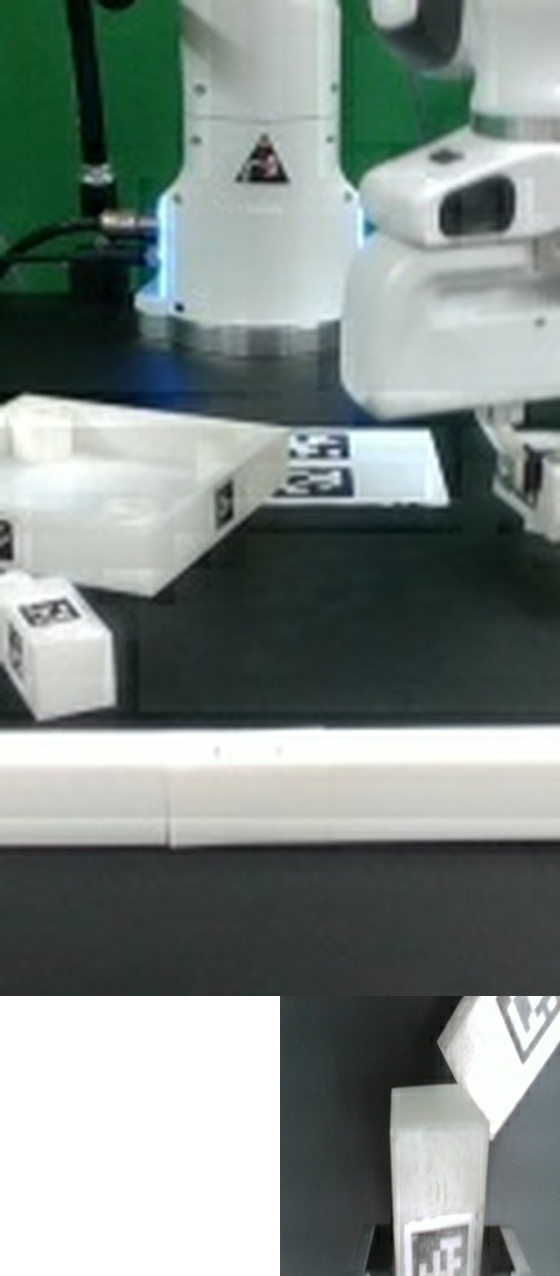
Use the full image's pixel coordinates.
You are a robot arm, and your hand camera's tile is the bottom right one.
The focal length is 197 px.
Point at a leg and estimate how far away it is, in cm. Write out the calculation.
Pixel: (440, 1171)
Opposite edges: (391, 1179), (485, 1179)
Size in the image = 485 − 391 = 94 px
Physical size ≈ 3.2 cm
Depth = focal length × physical size ÷ size in the image = 197 × 3.2 ÷ 94 = 6.7 cm
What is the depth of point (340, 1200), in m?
0.126
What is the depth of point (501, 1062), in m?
0.084
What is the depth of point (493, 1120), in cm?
8.9
